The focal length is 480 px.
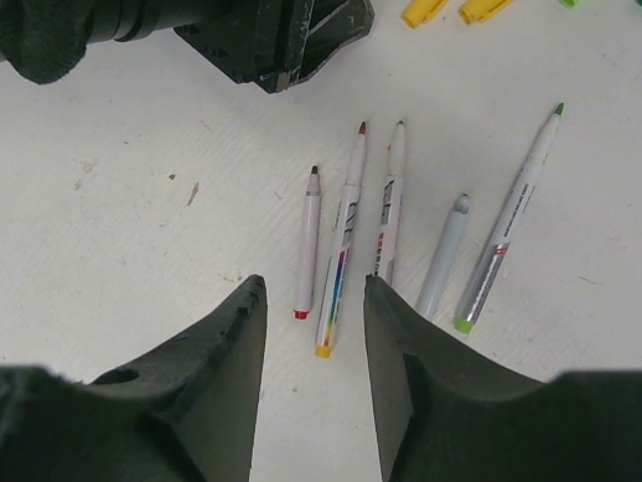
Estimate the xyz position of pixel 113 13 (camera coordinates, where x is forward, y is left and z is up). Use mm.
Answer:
(135, 59, 65)

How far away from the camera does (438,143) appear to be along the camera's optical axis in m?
0.268

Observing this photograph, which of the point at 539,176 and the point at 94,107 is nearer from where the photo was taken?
the point at 539,176

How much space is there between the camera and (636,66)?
254mm

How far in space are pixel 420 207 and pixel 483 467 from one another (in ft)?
0.744

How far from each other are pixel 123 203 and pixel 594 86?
276 millimetres

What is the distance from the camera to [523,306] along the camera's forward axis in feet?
0.892

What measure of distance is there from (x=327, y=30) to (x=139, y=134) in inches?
5.28

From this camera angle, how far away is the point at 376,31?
0.872ft

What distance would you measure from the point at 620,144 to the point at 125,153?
0.281m

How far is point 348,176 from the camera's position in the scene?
0.270m

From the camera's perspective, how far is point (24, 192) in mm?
296

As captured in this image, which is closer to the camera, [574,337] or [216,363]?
[216,363]

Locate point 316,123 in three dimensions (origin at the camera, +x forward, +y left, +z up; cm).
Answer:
(27.4, 0.2, 6.7)

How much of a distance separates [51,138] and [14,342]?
13.2cm

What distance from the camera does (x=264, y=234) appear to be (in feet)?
0.929

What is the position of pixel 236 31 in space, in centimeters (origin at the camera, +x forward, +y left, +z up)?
(17.7, 3.2, 7.8)

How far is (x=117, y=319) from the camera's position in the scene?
0.977ft

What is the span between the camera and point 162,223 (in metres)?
0.289

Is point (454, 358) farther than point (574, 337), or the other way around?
point (574, 337)

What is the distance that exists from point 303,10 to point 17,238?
0.795ft

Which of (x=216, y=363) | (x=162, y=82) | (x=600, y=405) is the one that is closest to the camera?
(x=600, y=405)

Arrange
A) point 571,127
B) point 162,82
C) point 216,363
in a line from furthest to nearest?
1. point 162,82
2. point 571,127
3. point 216,363
